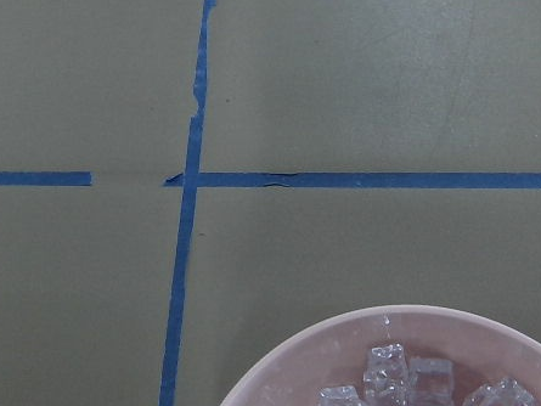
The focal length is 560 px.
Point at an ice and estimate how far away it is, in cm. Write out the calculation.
Pixel: (384, 377)
Edge pixels: (364, 379), (407, 379)
Apparent size = 407 - 364 = 43 px
True size ≈ 2.3 cm
Distance from the camera = focal length * true size / apparent size = 560 * 2.3 / 43 = 30.0 cm
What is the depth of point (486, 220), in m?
0.35
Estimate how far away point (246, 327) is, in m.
0.36
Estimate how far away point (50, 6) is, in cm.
43.4
